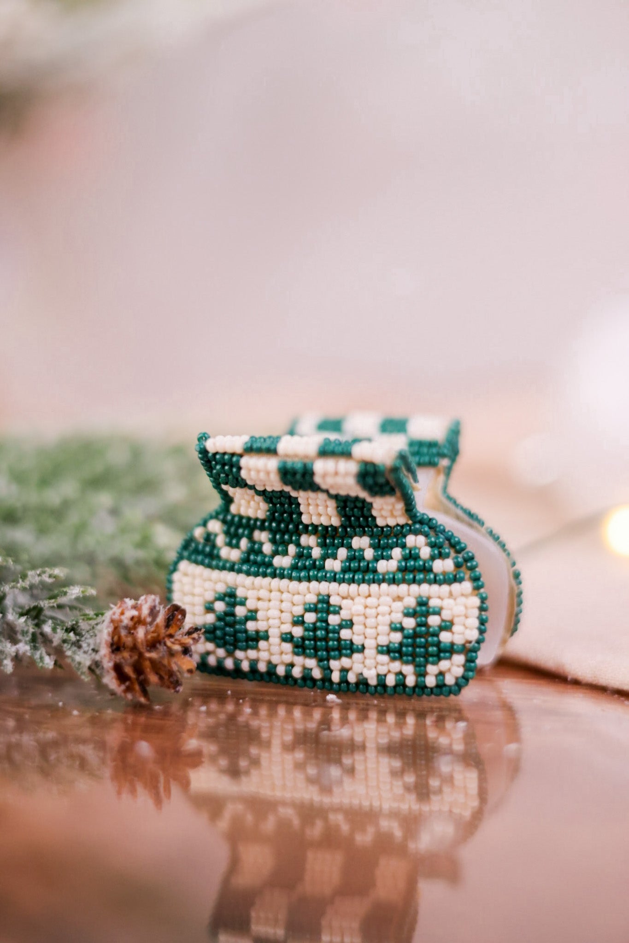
**Question:** Now find how far the pine cone seen at x=146, y=647 is from the surface at x=314, y=569. [centimeters]
**Answer:** 3.7 centimeters

**Question:** Estimate the camera's range to the green and white beaded hair clip seen at x=344, y=560. [centimeters]
**Answer:** 22.9 centimeters

**Question:** How far does the pine cone seen at x=146, y=647 lie from the point of view of this shot in centimeters?
**Answer:** 21.3 centimeters

**Question:** Tell me the distance between the surface at x=131, y=679 and the green and white beaded hair clip seen at x=344, y=560. [centimeters]
**Answer:** 4.7 centimeters

**Question:** Guess how far the surface at x=432, y=615 is from the lens. [centimeters]
**Answer:** 22.2 centimeters

**Question:** The surface at x=198, y=560 to the surface at x=432, y=615, how far in centimeters?
**Answer:** 5.1 centimeters

